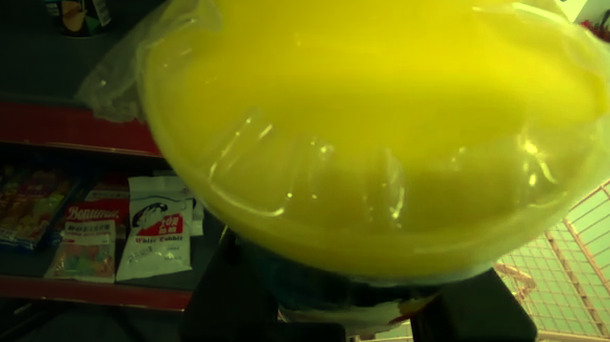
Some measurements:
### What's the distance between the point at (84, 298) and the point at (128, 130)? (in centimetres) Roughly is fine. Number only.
49

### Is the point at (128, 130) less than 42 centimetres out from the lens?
Yep.

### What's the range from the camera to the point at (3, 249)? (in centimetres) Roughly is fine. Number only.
66

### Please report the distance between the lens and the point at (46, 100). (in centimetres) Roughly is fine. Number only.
34

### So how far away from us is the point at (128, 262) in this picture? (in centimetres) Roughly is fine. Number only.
65

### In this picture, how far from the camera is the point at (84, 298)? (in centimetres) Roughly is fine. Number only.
65

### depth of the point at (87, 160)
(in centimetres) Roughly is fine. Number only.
81

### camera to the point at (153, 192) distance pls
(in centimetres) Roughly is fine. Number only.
72

